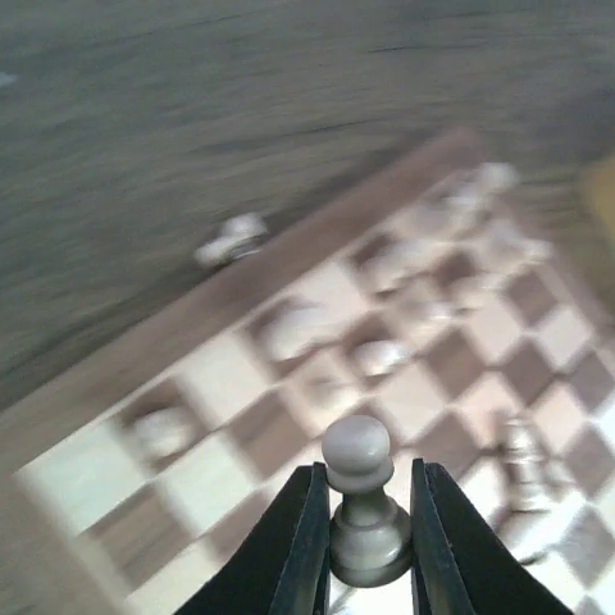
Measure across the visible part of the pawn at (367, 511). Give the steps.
Real size ≈ 2.7 cm
Edge pixels: (360, 415), (373, 586)
Size in the image = √((373 − 360)² + (586 − 415)²) = 171 px
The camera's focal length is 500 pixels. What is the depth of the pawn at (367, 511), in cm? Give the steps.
Depth = focal length × real size / size in the image = 500 × 2.7 / 171 = 7.9 cm
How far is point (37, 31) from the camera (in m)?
0.245
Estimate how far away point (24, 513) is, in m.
0.183
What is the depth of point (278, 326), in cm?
22.7
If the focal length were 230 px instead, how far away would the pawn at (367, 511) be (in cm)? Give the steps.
Depth = focal length × real size / size in the image = 230 × 2.7 / 171 = 3.6 cm
